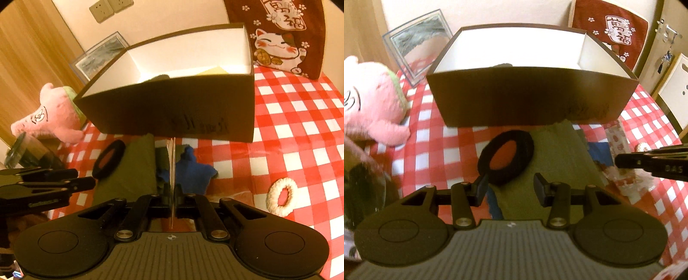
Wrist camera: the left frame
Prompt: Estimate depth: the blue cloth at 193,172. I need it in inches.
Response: 8.0 inches

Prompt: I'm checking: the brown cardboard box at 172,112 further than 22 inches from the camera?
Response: nope

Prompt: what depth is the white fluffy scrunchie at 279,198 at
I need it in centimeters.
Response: 16.6 centimeters

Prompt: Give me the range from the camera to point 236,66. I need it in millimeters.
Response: 349 millimeters

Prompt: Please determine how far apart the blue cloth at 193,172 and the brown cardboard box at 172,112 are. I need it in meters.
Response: 0.091 meters

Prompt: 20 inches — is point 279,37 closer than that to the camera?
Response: yep

